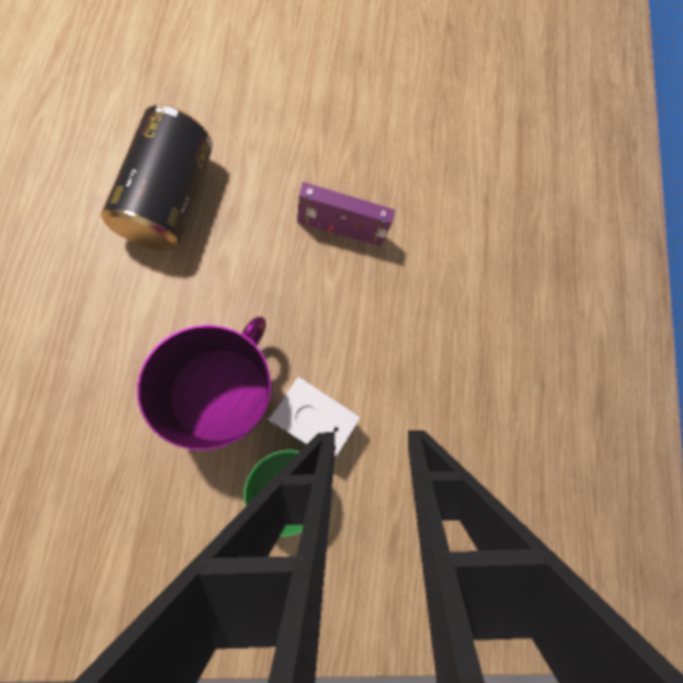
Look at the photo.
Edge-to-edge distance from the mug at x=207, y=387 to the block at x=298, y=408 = 0.6 centimetres
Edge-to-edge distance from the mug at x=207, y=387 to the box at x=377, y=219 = 12.7 centimetres
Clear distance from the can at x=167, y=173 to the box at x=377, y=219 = 9.8 centimetres
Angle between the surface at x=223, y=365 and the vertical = 90 degrees
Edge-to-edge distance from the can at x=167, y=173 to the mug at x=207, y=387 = 9.9 centimetres
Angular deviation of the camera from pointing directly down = 15 degrees
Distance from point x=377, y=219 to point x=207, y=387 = 23.7 centimetres
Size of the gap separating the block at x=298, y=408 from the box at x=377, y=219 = 17.2 centimetres
